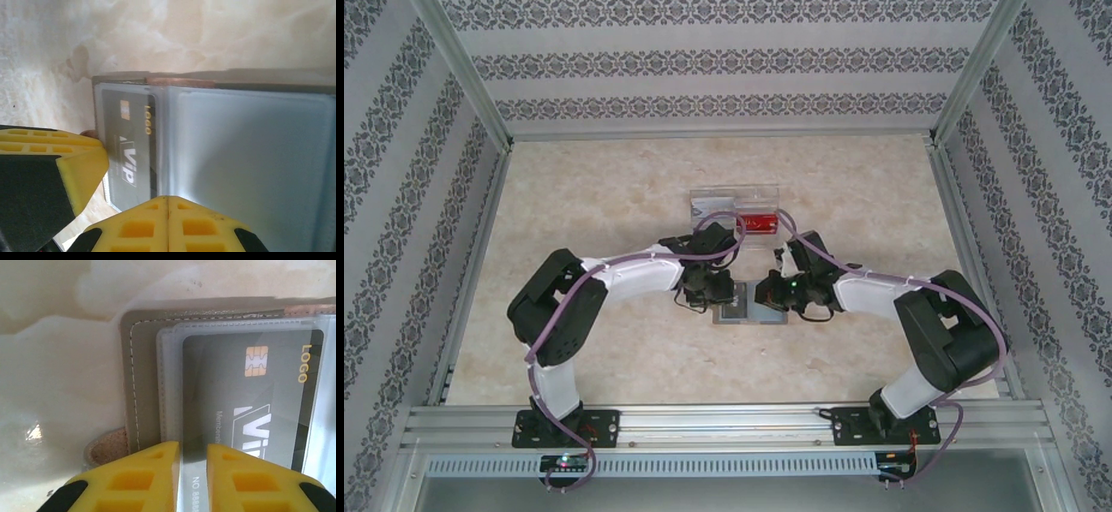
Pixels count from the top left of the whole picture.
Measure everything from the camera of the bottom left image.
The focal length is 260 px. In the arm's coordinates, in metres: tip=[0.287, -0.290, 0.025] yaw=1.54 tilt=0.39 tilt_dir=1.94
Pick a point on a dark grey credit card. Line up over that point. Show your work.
Dark grey credit card: pixel (248, 392)
Going straight down, the gripper lands at: (189, 447)
Error right in the picture ≈ 0.023 m
Error up in the picture ≈ 0.020 m
Picture right, in the arm's axes = (cos(yaw), sin(yaw)) = (cos(1.54), sin(1.54)) = (0.031, 1.000)
Picture up, in the arm's axes = (-sin(yaw), cos(yaw)) = (-1.000, 0.031)
Move = error right × picture right + error up × picture up = 0.023 × (0.031, 1.000) + 0.020 × (-1.000, 0.031) = (-0.019, 0.024) m
Goal = tip + move = (0.287, -0.290) + (-0.019, 0.024) = (0.268, -0.266) m
Length of the move = √((-0.019)² + 0.024²) = 0.031 m
Lined up before the move (within 0.02 m)? 0.031 ≥ 0.02, so no
